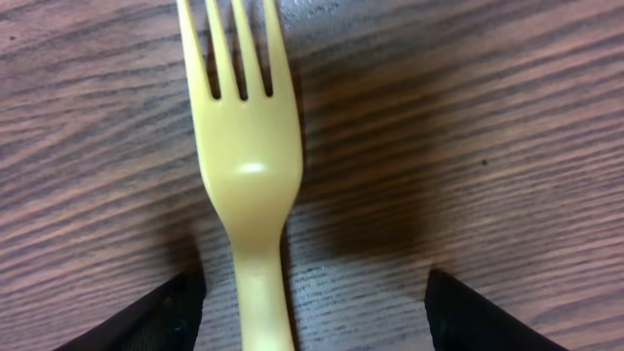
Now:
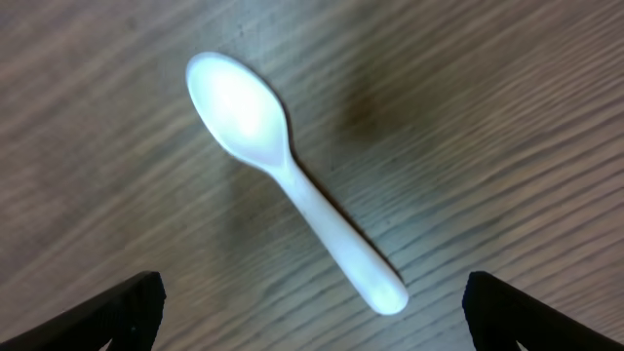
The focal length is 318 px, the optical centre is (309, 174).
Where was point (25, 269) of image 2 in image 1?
[129, 163]
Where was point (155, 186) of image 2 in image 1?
[482, 69]
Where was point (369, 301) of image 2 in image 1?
out of view
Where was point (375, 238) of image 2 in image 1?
out of view
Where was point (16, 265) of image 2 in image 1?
[113, 150]
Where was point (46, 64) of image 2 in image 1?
out of view
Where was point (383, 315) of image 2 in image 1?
out of view
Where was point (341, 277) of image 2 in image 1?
out of view
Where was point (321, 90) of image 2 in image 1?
out of view
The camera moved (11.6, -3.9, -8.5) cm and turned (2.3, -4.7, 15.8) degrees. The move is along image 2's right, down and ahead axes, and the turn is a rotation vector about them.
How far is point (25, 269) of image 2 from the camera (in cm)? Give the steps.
In image 1: (129, 163)
Lens distortion: small
Without the rotation = (129, 163) rotated by (-2.3, 4.7, -15.8) degrees = (167, 220)
Parallax in x = 167 − 25 = 142 px
Pixels from centre = 167 − 309 = -142 px
Depth = (focal length × move right − pixels from centre × move ahead) ÷ parallax = (318 × 11.6 − (-142) × (-8.5)) ÷ 142 = (3688.8 − 1207) ÷ 142 = 2481.8 ÷ 142 = 17.5 cm
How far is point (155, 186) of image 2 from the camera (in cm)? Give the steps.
In image 1: (482, 69)
Lens distortion: small
Without the rotation = (482, 69) rotated by (-2.3, 4.7, -15.8) degrees = (479, 31)
Parallax in x = 479 − 155 = 324 px
Pixels from centre = 479 − 309 = 170 px
Depth = (focal length × move right − pixels from centre × move ahead) ÷ parallax = (318 × 11.6 − 170 × (-8.5)) ÷ 324 = (3688.8 − (-1445)) ÷ 324 = 5133.8 ÷ 324 = 15.8 cm
